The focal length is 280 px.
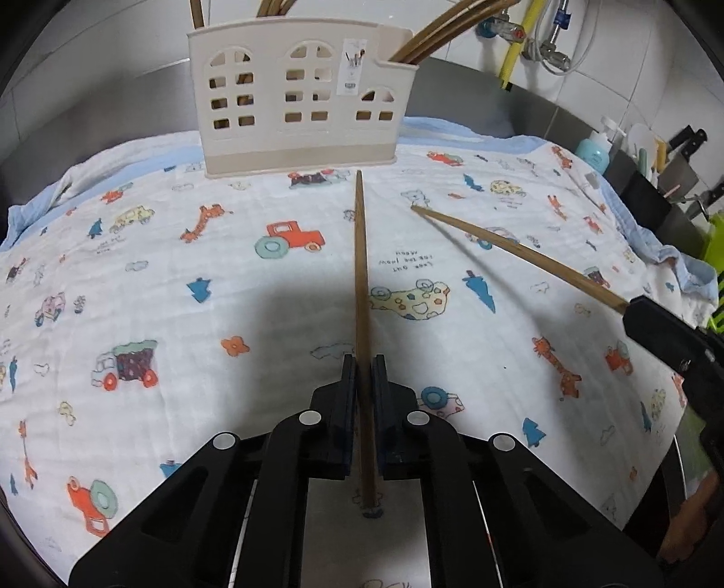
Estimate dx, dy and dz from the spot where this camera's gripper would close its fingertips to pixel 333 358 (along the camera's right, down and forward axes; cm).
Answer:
(-1.5, -0.3, 0.3)

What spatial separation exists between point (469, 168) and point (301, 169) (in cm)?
19.2

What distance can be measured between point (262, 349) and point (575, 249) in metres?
0.302

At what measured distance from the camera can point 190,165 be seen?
0.735 ft

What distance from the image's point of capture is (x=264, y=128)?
19.1cm

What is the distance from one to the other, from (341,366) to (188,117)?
32.4cm

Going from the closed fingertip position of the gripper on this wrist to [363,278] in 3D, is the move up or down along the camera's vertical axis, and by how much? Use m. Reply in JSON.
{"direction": "up", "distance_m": 0.043}

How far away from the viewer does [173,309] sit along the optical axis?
13.3 centimetres

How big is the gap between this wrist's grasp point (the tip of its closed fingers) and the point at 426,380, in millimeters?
32

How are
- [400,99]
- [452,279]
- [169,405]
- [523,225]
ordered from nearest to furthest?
1. [169,405]
2. [452,279]
3. [400,99]
4. [523,225]

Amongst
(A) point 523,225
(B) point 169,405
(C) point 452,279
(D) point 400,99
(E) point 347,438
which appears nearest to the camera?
(E) point 347,438

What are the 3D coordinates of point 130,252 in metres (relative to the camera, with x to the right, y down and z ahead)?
(-0.174, -0.030, 0.151)

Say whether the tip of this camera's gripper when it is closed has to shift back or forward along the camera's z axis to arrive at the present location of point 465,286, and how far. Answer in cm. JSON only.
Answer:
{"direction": "forward", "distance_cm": 4.1}

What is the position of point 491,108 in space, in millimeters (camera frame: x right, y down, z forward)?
(217, -316, 367)

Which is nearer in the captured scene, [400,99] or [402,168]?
[400,99]

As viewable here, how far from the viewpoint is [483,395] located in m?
0.130

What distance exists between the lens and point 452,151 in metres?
0.313

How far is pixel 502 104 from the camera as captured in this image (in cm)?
36.3

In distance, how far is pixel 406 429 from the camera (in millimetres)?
75

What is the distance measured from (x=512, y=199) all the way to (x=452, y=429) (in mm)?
272

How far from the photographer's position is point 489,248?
7.99 inches

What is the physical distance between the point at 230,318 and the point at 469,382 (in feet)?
0.433

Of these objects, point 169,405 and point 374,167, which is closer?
point 169,405

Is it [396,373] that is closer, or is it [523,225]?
[396,373]

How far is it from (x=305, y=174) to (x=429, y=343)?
0.176 meters

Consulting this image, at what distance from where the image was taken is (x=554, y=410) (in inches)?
5.02

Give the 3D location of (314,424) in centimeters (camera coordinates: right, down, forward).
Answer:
(-1.5, 3.9, 7.5)
